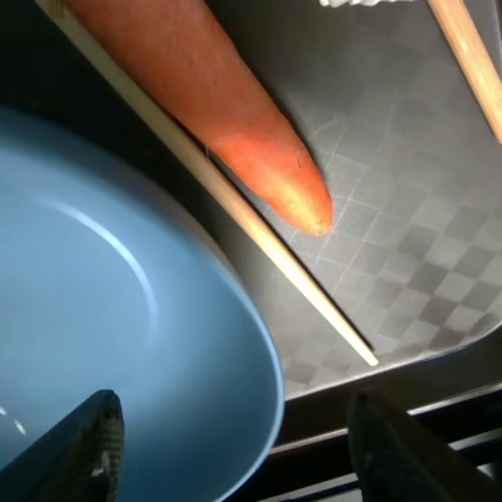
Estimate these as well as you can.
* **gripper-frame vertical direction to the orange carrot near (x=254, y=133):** up
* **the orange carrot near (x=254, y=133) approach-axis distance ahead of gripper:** 6.3 cm
